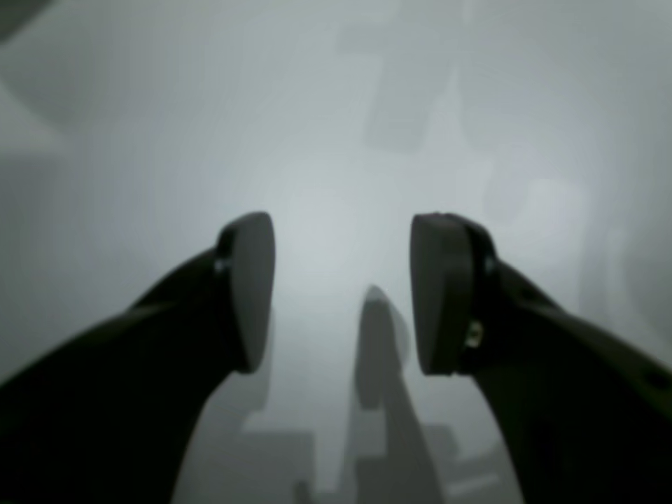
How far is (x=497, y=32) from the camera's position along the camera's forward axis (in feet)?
0.621

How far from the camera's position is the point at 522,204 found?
171 millimetres

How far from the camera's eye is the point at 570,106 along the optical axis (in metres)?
0.172

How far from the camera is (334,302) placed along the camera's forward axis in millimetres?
187

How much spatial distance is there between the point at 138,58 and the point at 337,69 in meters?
0.135

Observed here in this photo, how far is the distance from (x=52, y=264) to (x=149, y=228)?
0.066m

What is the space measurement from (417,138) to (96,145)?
0.197m

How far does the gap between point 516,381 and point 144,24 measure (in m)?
0.298

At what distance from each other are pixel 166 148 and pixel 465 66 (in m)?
0.174

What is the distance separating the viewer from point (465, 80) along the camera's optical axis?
0.622ft

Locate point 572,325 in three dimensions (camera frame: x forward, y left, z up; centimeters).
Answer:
(6.5, -4.2, -1.3)

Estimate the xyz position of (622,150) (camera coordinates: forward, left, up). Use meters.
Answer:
(0.162, -0.127, 0.045)

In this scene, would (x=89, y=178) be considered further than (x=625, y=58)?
Yes

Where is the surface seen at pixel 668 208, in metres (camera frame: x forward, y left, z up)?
(0.153, -0.140, 0.018)

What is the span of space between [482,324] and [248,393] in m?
0.141

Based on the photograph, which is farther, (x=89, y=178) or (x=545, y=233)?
(x=89, y=178)

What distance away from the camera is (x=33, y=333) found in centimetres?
22.5

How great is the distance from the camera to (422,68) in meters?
0.197

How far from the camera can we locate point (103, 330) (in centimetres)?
6.7

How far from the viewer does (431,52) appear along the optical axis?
198 millimetres
